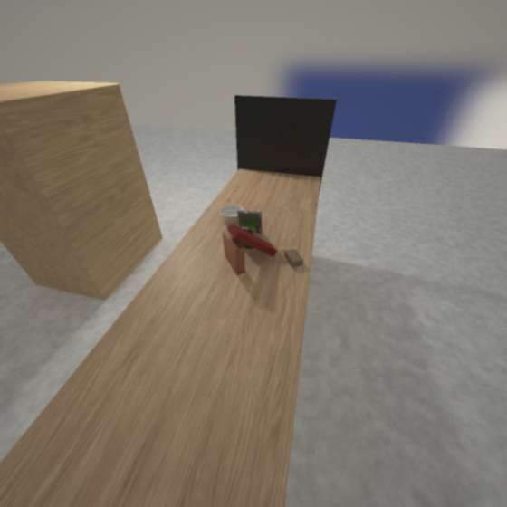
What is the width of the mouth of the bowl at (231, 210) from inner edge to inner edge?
~10.7 cm
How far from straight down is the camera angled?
~51 degrees
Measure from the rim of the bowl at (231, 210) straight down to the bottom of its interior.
~3.8 cm
